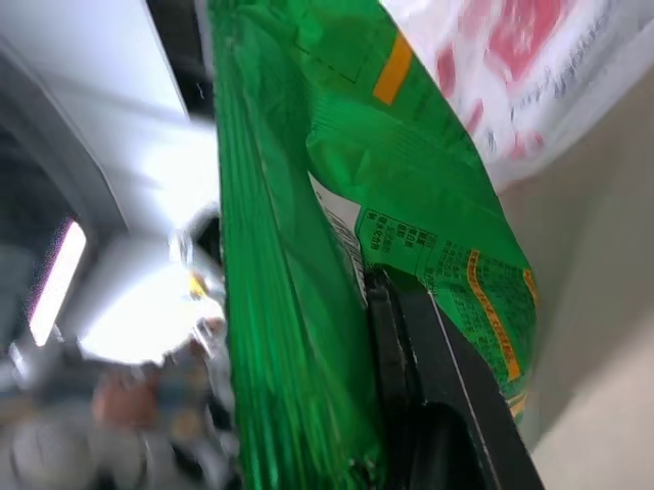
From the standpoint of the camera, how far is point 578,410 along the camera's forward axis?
12.9 centimetres

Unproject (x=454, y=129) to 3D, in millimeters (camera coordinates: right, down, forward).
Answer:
(44, -39, 134)

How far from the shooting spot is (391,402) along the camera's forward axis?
0.061 meters

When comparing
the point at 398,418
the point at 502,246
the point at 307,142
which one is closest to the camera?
the point at 398,418

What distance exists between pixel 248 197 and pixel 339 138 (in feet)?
0.164

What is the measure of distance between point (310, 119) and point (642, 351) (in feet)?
0.385

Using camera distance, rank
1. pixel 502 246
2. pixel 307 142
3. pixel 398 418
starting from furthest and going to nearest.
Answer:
pixel 502 246 > pixel 307 142 > pixel 398 418

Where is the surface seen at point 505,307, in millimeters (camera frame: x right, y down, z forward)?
(59, 20, 129)

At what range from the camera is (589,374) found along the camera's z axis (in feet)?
0.420

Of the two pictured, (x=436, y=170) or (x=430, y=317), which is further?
(x=436, y=170)

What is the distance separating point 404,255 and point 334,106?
0.146 ft

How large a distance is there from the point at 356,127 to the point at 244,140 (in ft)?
0.166

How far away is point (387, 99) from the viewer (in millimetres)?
119

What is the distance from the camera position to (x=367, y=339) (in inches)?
2.62

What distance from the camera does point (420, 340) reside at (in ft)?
0.213

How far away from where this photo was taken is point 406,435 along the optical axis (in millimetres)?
60

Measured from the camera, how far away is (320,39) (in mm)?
105

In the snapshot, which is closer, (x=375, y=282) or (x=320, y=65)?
(x=375, y=282)

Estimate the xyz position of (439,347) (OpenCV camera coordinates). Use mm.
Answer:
(19, 17, 65)

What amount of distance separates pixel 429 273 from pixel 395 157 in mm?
35

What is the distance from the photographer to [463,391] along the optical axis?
0.197ft

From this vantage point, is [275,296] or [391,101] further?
[391,101]

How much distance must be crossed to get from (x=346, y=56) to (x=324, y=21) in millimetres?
11
